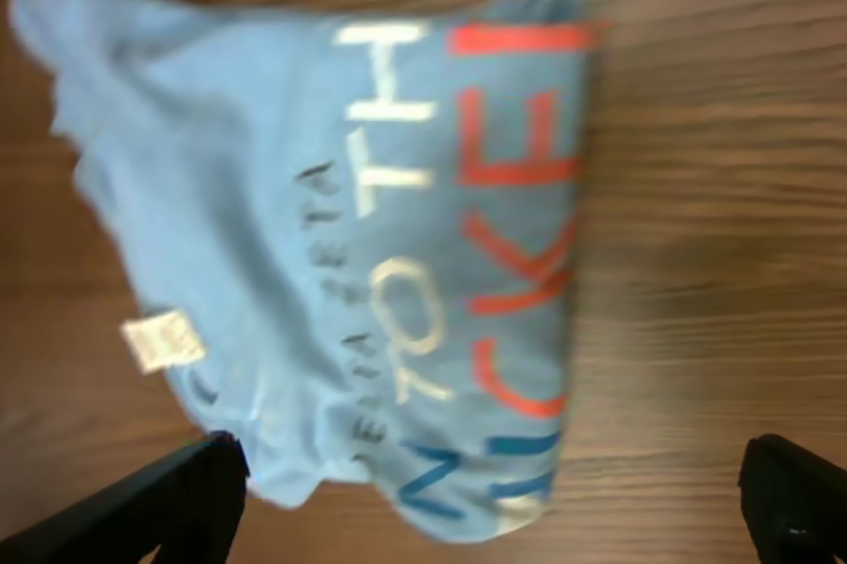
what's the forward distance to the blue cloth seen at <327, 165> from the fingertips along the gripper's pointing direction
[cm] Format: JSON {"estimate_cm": 12.0}
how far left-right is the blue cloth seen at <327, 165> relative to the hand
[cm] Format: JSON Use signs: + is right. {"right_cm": -6.1}
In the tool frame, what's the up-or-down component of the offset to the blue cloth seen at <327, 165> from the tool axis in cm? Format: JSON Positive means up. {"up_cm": 2.4}
